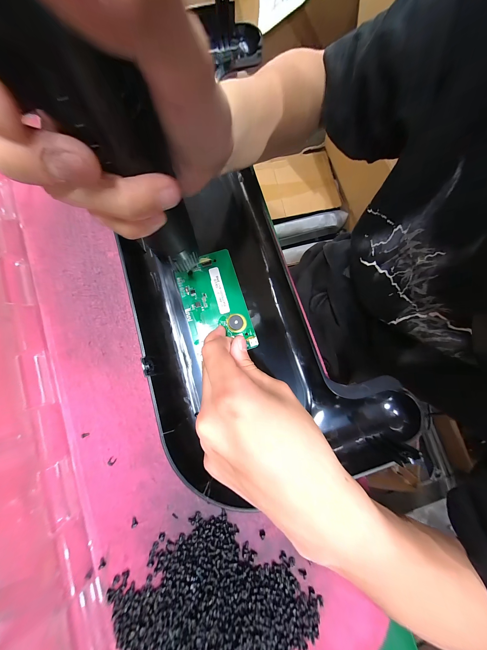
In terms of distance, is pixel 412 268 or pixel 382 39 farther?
pixel 412 268

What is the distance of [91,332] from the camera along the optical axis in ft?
0.693

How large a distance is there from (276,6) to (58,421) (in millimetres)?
1281

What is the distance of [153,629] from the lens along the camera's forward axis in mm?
164

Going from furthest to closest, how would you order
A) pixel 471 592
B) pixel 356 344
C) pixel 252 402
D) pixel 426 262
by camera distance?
pixel 356 344, pixel 426 262, pixel 471 592, pixel 252 402

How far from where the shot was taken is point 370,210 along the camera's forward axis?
0.930ft

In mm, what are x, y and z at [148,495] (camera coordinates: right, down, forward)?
(-84, 150, 186)

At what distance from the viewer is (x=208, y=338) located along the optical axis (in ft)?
0.613

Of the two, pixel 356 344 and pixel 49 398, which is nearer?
pixel 49 398

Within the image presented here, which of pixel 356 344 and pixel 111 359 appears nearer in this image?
pixel 111 359

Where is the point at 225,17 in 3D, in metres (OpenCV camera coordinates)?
(-0.021, -0.359, 0.246)

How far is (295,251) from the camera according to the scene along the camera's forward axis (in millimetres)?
845

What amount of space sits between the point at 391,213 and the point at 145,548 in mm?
437

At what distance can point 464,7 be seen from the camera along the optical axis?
0.454ft

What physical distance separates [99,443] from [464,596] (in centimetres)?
29.9

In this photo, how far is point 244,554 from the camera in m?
0.178

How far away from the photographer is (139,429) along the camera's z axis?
0.195 m

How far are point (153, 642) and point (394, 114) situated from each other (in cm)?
48.7

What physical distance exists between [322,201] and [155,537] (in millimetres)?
1099

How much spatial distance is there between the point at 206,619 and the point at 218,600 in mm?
12

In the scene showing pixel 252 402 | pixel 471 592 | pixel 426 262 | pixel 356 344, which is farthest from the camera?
pixel 356 344

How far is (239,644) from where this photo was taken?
156 millimetres

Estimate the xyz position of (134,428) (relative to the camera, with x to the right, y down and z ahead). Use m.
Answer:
(-0.101, 0.096, 0.195)
